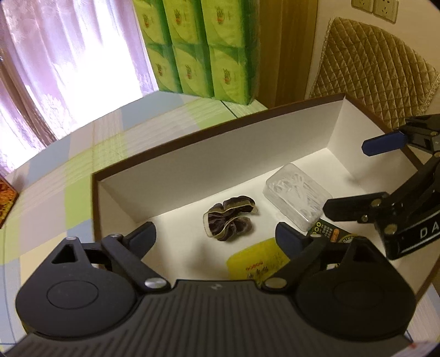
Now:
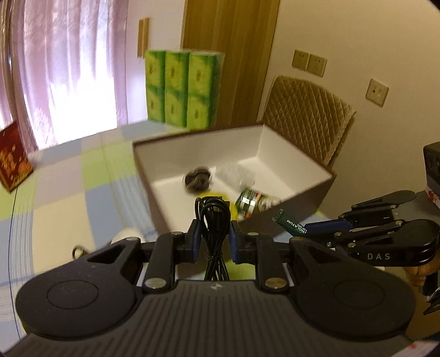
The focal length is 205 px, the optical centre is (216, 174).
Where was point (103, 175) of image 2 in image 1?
[89, 201]
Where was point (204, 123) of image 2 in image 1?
[241, 91]
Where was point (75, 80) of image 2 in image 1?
[80, 54]
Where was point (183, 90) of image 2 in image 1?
[200, 42]
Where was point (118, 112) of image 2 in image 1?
[140, 76]
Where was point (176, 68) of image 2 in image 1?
[182, 10]
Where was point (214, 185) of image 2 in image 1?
[262, 217]
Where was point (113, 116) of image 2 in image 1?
[135, 83]
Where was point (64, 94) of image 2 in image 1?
[71, 72]
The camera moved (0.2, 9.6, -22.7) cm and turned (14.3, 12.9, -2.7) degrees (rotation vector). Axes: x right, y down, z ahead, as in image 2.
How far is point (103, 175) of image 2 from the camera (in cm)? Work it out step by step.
In image 1: (89, 201)
Lens distortion: too large to triangulate
Depth by eye ≈ 44.8 cm
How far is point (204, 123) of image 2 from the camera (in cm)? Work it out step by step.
In image 1: (241, 91)
Lens distortion: too large to triangulate
Depth by eye ≈ 64.1 cm
